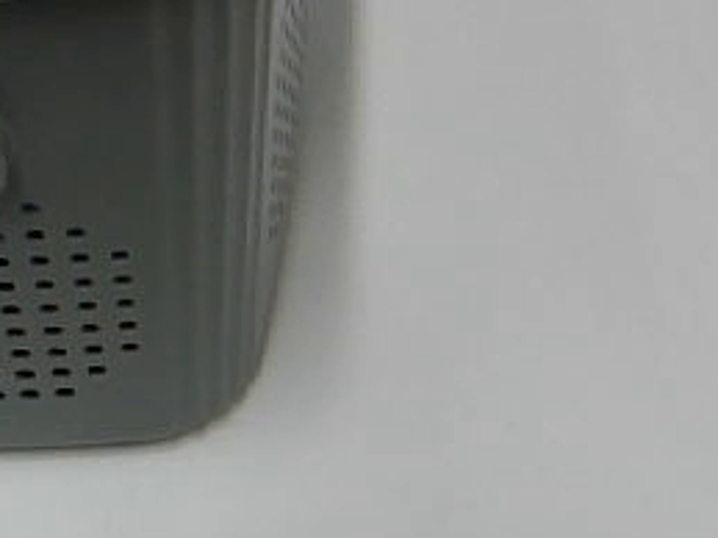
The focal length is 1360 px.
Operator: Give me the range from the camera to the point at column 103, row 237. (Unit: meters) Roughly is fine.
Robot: 0.34 m.
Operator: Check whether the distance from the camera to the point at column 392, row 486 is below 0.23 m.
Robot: No.
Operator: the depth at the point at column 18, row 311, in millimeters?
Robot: 360 mm.
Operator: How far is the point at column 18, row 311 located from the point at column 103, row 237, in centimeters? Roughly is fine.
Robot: 4 cm.
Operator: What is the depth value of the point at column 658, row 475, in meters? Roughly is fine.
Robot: 0.43 m.
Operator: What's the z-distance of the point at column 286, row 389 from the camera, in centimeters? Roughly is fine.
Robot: 44 cm.
